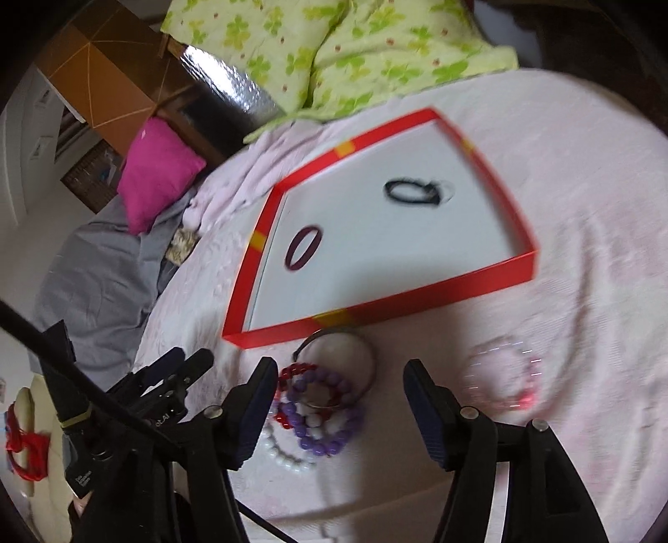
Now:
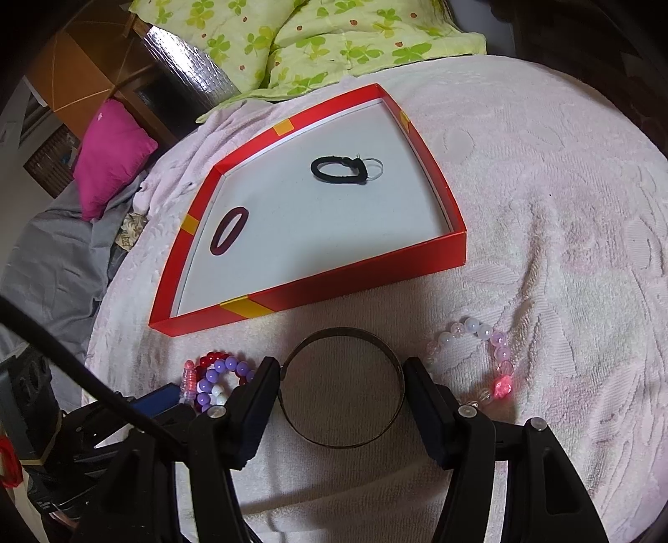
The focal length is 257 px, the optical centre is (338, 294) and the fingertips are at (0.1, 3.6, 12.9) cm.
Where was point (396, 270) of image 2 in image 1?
[476, 287]
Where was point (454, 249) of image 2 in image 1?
[526, 266]
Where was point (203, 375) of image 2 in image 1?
[285, 387]
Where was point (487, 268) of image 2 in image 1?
[552, 281]
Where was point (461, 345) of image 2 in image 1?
[533, 348]
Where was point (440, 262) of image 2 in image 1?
[514, 277]
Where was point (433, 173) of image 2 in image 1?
[502, 198]
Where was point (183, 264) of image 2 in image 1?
[253, 279]
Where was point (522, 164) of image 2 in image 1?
[571, 184]
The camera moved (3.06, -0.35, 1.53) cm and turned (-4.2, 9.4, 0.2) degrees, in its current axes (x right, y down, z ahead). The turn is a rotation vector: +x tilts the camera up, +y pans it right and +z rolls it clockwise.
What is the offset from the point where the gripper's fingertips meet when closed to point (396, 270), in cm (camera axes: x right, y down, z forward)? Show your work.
In image 1: (476, 287)
Lens distortion: too large to triangulate
Depth by eye ≈ 13.3 cm
Right of the camera = (x - centre x) * depth / focal length = (396 - 338) * 13.3 / 257 = 3.0 cm
Down from the camera = (y - centre y) * depth / focal length = (270 - 294) * 13.3 / 257 = -1.2 cm
Offset = (right, down, depth) - fingertips = (3.0, -1.2, 13.3) - (0.1, 3.6, 12.9) = (2.9, -4.8, 0.4) cm
Between the fingers? no
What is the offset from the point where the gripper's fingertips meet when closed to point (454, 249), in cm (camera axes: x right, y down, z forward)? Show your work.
In image 1: (526, 266)
Lens distortion: too large to triangulate
Depth by eye ≈ 11.9 cm
Right of the camera ≈ 5.8 cm
Down from the camera ≈ -2.2 cm
Offset = (right, down, depth) - fingertips = (5.8, -2.2, 11.9) - (0.1, 3.6, 12.9) = (5.7, -5.8, -1.0) cm
Between the fingers? no
